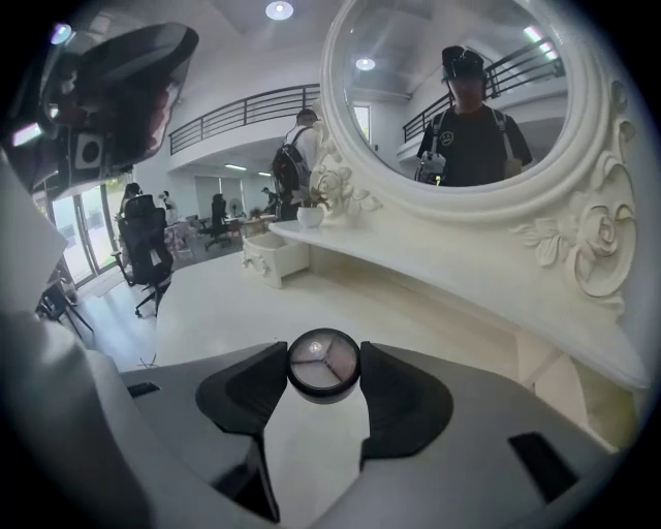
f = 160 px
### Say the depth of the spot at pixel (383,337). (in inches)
About 7.7 inches.

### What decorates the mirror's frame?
Carved flowers and leaves

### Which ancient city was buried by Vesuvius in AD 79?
Pompeii

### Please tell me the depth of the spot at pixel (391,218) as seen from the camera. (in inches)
About 11.5 inches.

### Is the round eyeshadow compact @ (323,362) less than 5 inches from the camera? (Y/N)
Y.

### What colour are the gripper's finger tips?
Black

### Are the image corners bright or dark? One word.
Dark

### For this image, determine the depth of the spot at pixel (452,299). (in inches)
About 9.2 inches.

